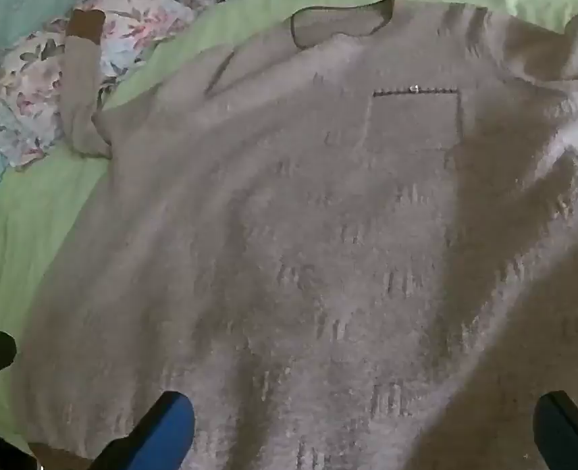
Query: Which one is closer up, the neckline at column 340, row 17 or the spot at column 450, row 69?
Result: Going with the spot at column 450, row 69.
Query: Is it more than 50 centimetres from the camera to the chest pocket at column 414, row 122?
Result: No
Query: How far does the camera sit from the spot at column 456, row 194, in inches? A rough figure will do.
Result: Estimated at 10 inches.
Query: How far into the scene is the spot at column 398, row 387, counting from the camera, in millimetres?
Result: It's roughly 182 millimetres from the lens.
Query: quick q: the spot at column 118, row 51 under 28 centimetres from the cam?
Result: No
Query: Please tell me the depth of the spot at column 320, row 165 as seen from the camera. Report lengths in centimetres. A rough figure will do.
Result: Roughly 32 centimetres from the viewpoint.
